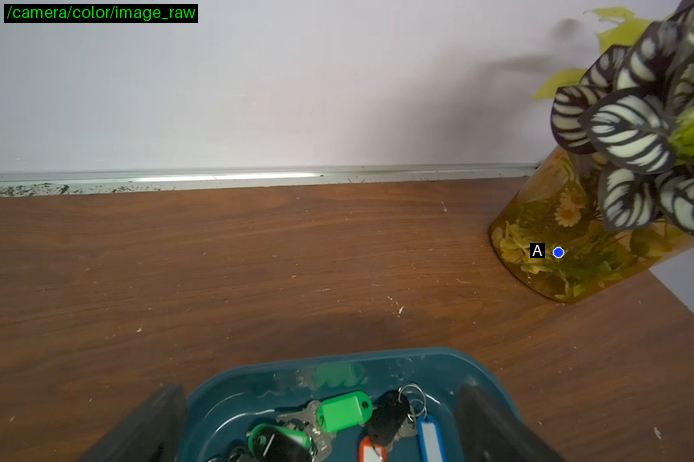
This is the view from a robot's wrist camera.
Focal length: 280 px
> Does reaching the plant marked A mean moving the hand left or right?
right
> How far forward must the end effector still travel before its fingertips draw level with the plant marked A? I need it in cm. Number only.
22.7
